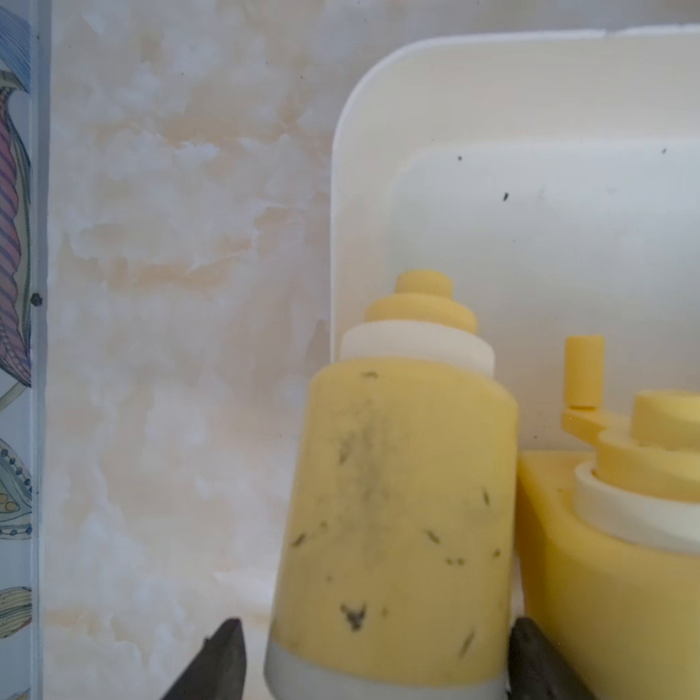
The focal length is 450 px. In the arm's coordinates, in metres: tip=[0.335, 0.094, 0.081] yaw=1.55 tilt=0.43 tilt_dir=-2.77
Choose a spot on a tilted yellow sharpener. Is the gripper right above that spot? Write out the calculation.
Tilted yellow sharpener: at (398, 515)
Where the gripper would land: (380, 646)
Error right in the picture: about 0.005 m
Error up in the picture: about 0.030 m
Picture right, in the arm's axes = (cos(yaw), sin(yaw)) = (cos(1.55), sin(1.55)) = (0.021, 1.000)
Picture up, in the arm's axes = (-sin(yaw), cos(yaw)) = (-1.000, 0.021)
Move = error right * picture right + error up * picture up = 0.005 * (0.021, 1.000) + 0.030 * (-1.000, 0.021) = (-0.030, 0.006) m
New position = tip + move = (0.335, 0.094) + (-0.030, 0.006) = (0.305, 0.100) m
Length of the move = sqrt((-0.030)^2 + 0.006^2) = 0.031 m
Lined up (within 0.02 m)? 0.031 >= 0.02, so no
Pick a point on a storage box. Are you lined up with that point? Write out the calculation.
Storage box: at (649, 207)
Where the gripper would land: (380, 646)
Error right in the picture: about 0.075 m
Error up in the picture: about 0.101 m
Picture right, in the arm's axes = (cos(yaw), sin(yaw)) = (cos(1.55), sin(1.55)) = (0.021, 1.000)
Picture up, in the arm's axes = (-sin(yaw), cos(yaw)) = (-1.000, 0.021)
Move = error right * picture right + error up * picture up = 0.075 * (0.021, 1.000) + 0.101 * (-1.000, 0.021) = (-0.099, 0.077) m
New position = tip + move = (0.335, 0.094) + (-0.099, 0.077) = (0.236, 0.171) m
Length of the move = sqrt((-0.099)^2 + 0.077^2) = 0.125 m
Lined up (within 0.02 m)? 0.125 >= 0.02, so no
